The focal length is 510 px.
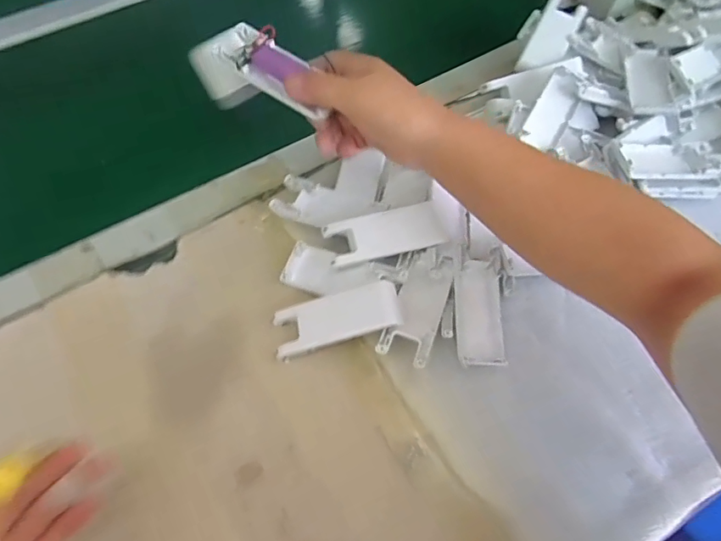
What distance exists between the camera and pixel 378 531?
0.354 meters

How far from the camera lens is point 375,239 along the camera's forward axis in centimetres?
42.0

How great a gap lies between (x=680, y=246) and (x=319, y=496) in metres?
0.286

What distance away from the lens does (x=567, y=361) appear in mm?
402

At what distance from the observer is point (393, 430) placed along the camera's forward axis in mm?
387

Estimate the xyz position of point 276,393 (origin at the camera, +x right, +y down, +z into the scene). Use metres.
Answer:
(-0.065, 0.096, 0.396)

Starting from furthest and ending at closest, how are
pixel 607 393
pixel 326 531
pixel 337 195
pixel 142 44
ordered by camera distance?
pixel 142 44 > pixel 337 195 > pixel 607 393 > pixel 326 531

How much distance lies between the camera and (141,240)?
0.462 meters

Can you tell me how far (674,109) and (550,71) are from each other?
4.64 inches

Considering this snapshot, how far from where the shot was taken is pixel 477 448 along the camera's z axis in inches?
14.91

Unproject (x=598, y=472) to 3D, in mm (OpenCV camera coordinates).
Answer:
(174, 148, 373)

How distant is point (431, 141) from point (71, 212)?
909 millimetres

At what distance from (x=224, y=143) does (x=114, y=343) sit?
729 millimetres

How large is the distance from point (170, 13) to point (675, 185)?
87.6cm

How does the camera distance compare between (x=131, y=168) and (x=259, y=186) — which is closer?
(x=259, y=186)

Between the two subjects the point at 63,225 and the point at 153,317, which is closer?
the point at 153,317

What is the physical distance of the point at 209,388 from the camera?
0.402 metres

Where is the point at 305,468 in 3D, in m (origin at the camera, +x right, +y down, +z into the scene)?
(-0.040, 0.144, 0.371)

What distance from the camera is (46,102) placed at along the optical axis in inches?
36.42

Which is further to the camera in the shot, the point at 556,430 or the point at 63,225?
the point at 63,225

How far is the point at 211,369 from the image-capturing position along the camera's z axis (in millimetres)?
408

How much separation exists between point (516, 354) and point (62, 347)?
36.3 cm

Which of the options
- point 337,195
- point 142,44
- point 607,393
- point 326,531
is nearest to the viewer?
point 326,531
